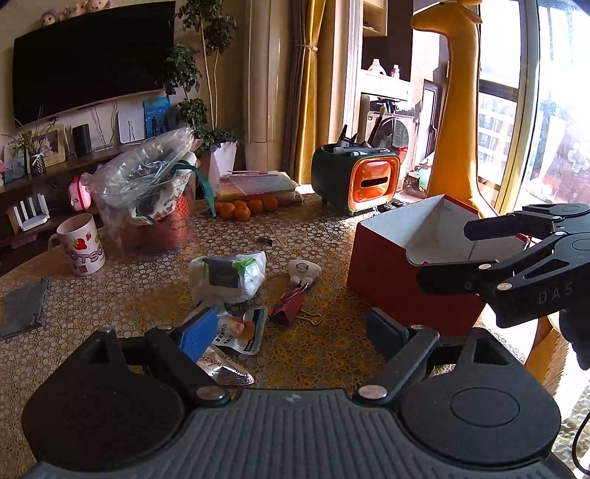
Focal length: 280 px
* **which nearer the spot at (194, 385) vs the spot at (101, 283):** The spot at (194, 385).
* **which nearer the spot at (189, 164) vs the spot at (334, 352):** The spot at (334, 352).
* **which nearer the spot at (453, 175) vs the spot at (179, 62):** The spot at (453, 175).
